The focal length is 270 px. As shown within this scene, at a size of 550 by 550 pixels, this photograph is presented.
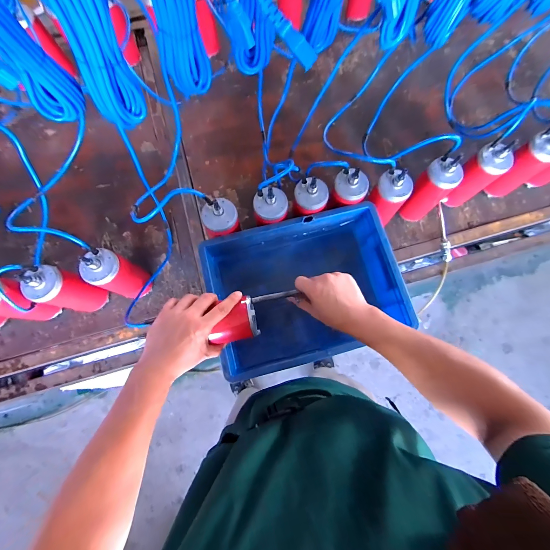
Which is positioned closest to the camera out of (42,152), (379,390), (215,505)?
(215,505)

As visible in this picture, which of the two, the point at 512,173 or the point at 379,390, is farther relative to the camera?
the point at 379,390

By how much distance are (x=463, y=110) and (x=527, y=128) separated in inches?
6.86

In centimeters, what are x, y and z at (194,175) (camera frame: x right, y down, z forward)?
(-23.3, -28.7, 77.5)

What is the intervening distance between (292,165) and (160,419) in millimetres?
1306

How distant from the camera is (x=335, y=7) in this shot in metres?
0.432

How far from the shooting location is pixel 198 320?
0.438m

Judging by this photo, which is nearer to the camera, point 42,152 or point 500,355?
point 42,152

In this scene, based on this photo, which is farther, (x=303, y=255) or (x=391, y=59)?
(x=391, y=59)

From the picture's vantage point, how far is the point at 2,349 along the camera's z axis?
2.163ft

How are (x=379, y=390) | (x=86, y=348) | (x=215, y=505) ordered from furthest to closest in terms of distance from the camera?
(x=379, y=390) > (x=86, y=348) > (x=215, y=505)

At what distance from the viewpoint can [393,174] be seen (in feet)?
1.894

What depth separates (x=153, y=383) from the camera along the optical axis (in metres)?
0.386

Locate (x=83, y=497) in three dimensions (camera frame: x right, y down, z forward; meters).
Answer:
(-0.219, 0.255, 0.309)

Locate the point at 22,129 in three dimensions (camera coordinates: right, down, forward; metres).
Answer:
(-0.719, -0.415, 0.767)

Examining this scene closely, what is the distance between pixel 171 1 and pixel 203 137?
1.539 feet

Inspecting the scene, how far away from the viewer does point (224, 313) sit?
451 mm

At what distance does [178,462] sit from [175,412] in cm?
22.5

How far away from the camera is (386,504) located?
21.8 centimetres

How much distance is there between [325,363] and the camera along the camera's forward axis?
137.6 cm

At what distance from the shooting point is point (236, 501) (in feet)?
0.857

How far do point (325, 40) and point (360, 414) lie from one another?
2.064 feet

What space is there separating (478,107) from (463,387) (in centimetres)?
87.8
